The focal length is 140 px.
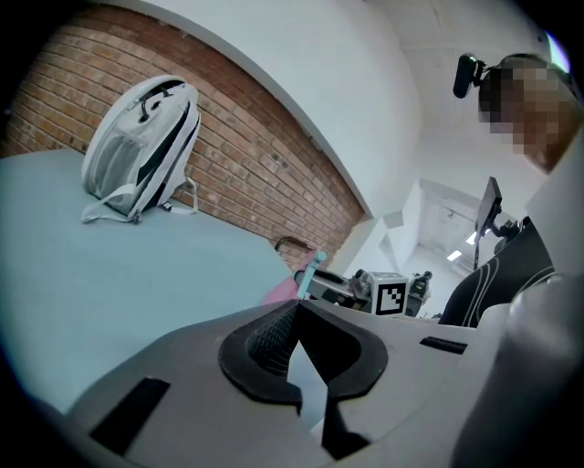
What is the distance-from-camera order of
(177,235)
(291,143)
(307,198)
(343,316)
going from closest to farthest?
(343,316) < (177,235) < (291,143) < (307,198)

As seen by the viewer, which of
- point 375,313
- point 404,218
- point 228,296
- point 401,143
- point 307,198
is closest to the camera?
point 375,313

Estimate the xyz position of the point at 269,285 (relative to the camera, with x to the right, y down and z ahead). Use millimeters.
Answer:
(-84, 179, 449)

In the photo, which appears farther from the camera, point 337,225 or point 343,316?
point 337,225

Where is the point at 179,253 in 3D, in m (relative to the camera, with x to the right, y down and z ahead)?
(-0.300, 0.054, 0.297)

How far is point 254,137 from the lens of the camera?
0.59 meters

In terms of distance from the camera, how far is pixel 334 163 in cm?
84.1

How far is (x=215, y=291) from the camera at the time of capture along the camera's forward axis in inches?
11.14

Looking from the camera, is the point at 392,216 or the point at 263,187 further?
the point at 392,216

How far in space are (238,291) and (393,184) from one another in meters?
1.66

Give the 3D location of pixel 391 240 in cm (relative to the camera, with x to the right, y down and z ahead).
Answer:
(155.1, 12.4, 194.4)

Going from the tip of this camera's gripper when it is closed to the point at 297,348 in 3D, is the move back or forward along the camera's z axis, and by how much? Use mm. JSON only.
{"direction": "forward", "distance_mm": 150}

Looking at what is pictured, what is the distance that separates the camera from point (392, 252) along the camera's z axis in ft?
8.13

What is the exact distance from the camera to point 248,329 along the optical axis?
0.06 meters

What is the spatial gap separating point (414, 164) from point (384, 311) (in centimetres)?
186.4

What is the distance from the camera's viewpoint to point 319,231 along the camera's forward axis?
1.16 m

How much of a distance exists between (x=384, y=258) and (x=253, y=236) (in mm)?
3062

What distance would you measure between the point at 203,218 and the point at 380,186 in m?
1.39

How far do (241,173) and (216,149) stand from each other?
6.51 inches

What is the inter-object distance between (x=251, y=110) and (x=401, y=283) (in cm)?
83.8

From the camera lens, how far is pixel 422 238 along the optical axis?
12.703 ft

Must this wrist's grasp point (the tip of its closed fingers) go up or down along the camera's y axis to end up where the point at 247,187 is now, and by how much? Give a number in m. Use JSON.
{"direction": "up", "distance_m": 0.295}

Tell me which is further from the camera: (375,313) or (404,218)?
(404,218)

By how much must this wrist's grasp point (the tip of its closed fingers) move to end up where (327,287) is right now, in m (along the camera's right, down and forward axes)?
(0.044, 0.033, 0.097)

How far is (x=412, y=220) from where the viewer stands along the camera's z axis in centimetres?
237.8

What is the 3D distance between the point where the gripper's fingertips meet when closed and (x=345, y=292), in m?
0.13

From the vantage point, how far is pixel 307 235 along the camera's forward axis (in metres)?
1.09
